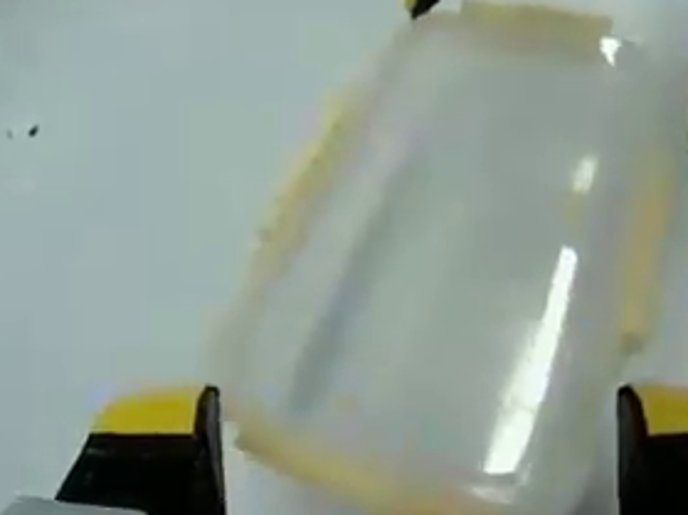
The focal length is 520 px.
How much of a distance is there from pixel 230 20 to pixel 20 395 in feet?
0.962

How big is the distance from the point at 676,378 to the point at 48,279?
32.5cm

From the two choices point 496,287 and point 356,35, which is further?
point 356,35

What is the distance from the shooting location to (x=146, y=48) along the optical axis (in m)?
0.370

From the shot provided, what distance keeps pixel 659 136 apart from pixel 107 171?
320 mm

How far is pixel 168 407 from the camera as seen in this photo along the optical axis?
0.103m

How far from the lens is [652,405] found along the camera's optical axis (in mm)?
90

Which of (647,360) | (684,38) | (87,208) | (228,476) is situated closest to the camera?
(647,360)

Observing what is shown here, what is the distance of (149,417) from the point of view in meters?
0.098

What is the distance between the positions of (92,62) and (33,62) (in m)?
0.110

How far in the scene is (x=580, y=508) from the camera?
160 mm

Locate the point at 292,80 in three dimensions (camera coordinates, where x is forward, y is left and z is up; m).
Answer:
(0.301, 0.033, 0.105)

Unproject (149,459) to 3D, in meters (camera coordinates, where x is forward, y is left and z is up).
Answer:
(0.084, 0.035, -0.037)

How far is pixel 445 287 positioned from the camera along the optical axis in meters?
0.196

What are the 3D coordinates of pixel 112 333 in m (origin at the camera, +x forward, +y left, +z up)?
(0.252, 0.120, -0.044)

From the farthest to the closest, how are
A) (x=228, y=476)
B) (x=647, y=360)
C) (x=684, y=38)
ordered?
(x=684, y=38) > (x=228, y=476) > (x=647, y=360)

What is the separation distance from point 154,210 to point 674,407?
0.266 meters

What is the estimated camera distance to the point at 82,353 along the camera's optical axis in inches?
9.91

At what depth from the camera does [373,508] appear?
0.183 m

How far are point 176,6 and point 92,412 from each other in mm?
326

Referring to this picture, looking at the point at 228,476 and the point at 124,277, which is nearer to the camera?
the point at 228,476

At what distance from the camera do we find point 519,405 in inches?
6.64

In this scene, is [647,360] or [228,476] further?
[228,476]
